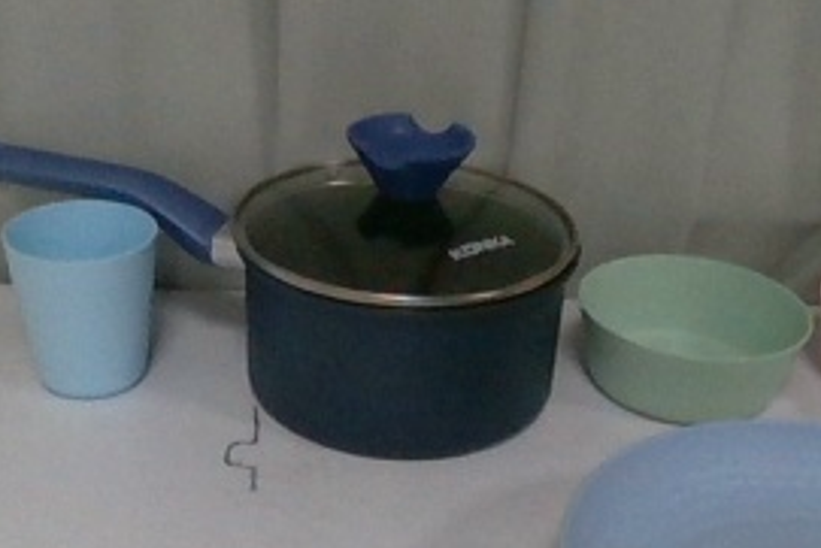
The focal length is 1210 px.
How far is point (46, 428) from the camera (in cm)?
60.0
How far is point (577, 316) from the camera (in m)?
0.703
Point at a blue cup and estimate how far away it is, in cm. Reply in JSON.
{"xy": [80, 255], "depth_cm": 63.4}
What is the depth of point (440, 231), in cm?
57.6
